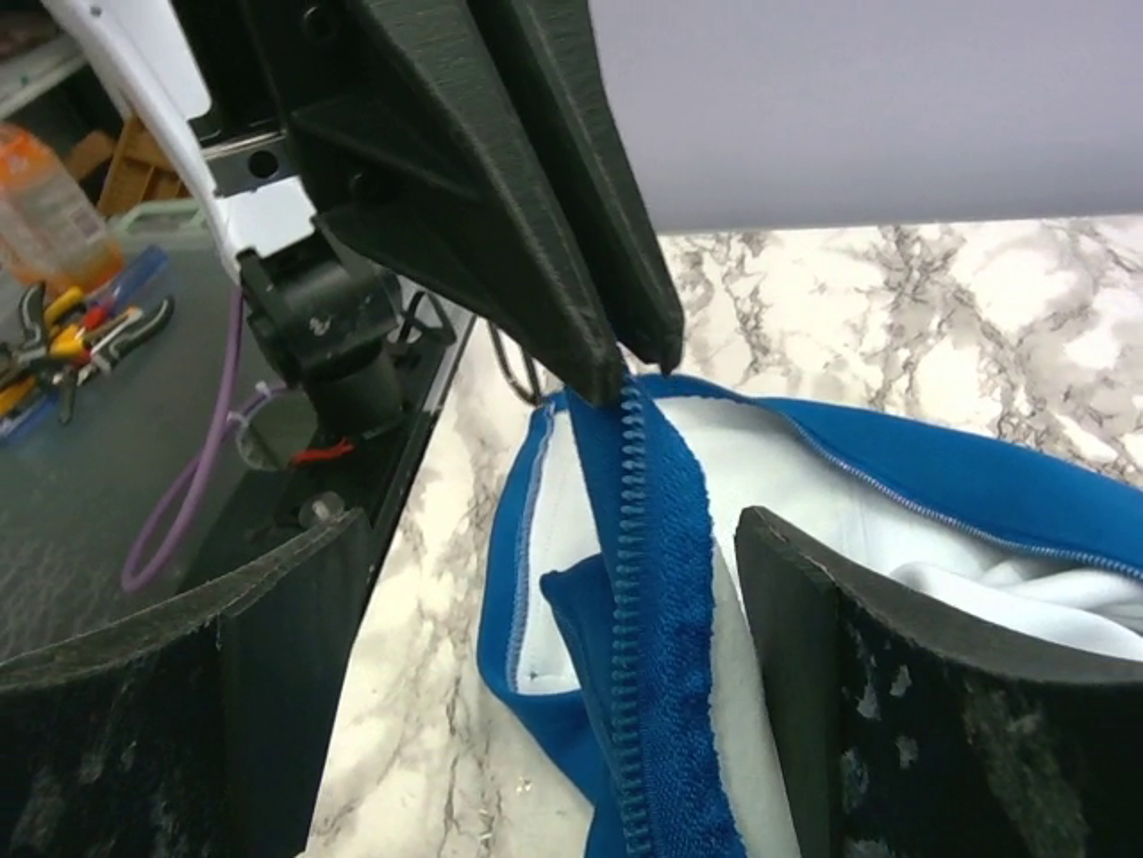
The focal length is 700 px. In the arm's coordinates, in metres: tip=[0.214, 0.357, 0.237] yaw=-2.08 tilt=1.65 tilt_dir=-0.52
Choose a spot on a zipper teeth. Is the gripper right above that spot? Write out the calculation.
Zipper teeth: pixel (633, 483)
Going straight down, the gripper lands at: (622, 833)
Error right in the picture ≈ 0.018 m
Error up in the picture ≈ -0.018 m, after correcting for the viewing angle (in raw pixels, the point is above the landing spot)
Picture right, in the arm's axes = (cos(yaw), sin(yaw)) = (cos(-2.08), sin(-2.08)) = (-0.487, -0.873)
Picture up, in the arm's axes = (-sin(yaw), cos(yaw)) = (0.873, -0.487)
Move = error right × picture right + error up × picture up = 0.018 × (-0.487, -0.873) + (-0.018) × (0.873, -0.487) = (-0.024, -0.007) m
Goal = tip + move = (0.214, 0.357) + (-0.024, -0.007) = (0.190, 0.350) m
Length of the move = √((-0.024)² + (-0.007)²) = 0.025 m
Lined up (within 0.02 m)? 0.025 ≥ 0.02, so no
